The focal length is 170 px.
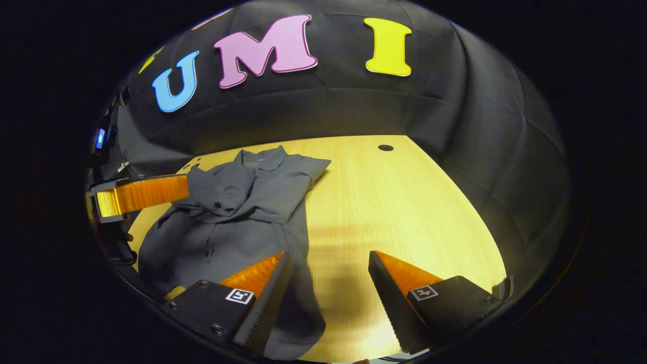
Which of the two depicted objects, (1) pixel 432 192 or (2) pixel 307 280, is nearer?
(2) pixel 307 280

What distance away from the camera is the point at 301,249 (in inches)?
9.16

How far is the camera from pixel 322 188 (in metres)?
0.363

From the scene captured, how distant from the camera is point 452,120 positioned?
0.472 m

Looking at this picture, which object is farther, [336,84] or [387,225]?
[336,84]

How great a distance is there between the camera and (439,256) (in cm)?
18.6

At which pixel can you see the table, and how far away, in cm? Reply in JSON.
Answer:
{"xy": [404, 202], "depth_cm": 29.6}

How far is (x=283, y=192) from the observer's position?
0.314 meters

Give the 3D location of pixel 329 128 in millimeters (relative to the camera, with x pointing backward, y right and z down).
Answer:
(-598, 19, -256)

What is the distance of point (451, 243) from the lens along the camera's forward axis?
19.9 centimetres

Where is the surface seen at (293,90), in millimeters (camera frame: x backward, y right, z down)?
(-458, -105, -371)

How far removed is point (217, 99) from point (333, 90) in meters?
0.450

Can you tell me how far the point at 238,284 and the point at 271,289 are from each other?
2.4 centimetres

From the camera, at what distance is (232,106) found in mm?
486

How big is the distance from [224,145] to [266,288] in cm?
78.8

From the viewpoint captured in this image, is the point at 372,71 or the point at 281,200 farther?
the point at 372,71

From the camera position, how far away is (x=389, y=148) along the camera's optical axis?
510 millimetres

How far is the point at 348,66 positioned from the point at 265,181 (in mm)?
477
